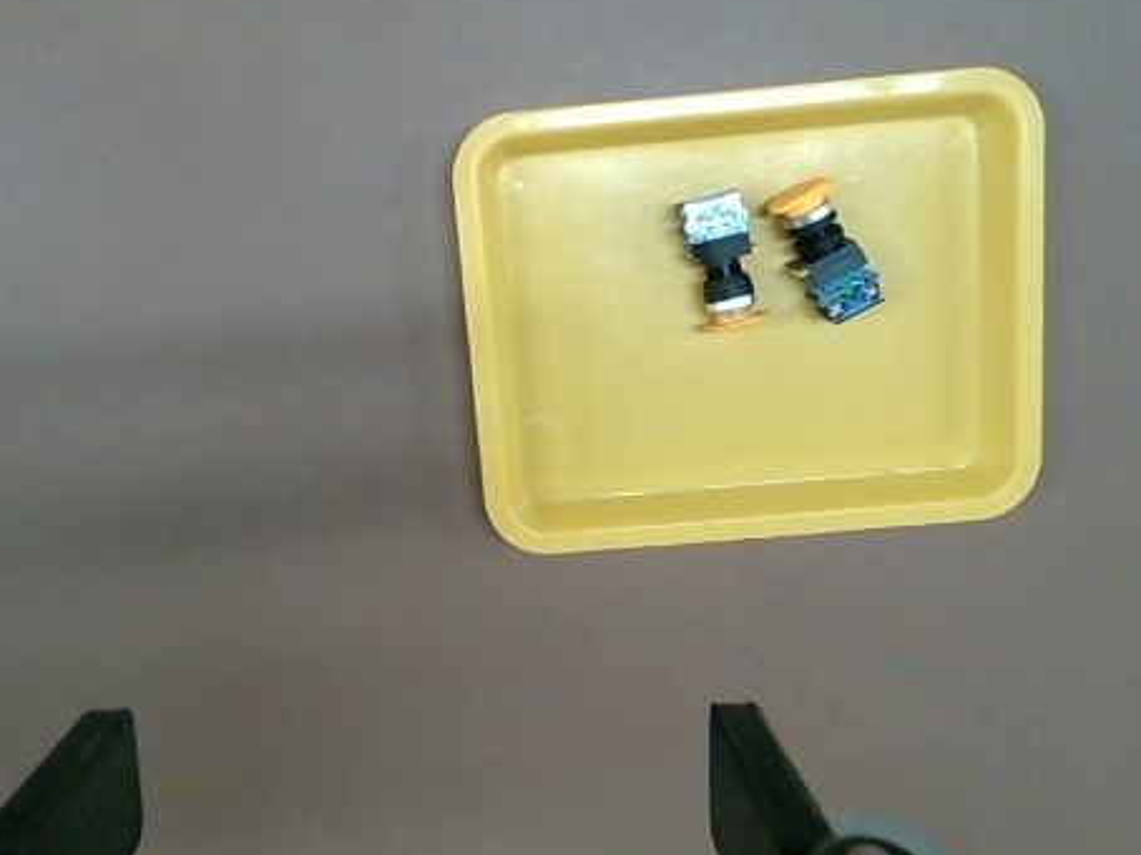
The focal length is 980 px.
Determine the physical width of the yellow tray. Use inches.
Answer:
I'd say 13.0 inches.
Range to the orange-yellow cap located at (x=810, y=194) (inches)?
Answer:
Looks like 21.5 inches.
